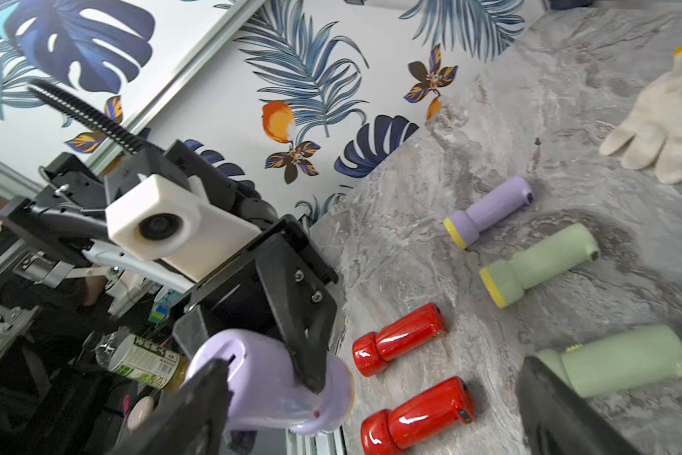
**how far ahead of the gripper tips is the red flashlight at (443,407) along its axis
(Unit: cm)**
14.3

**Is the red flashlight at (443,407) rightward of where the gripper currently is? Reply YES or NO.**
YES

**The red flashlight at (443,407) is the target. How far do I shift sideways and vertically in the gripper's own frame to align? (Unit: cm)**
right: 6.8 / down: 24.3

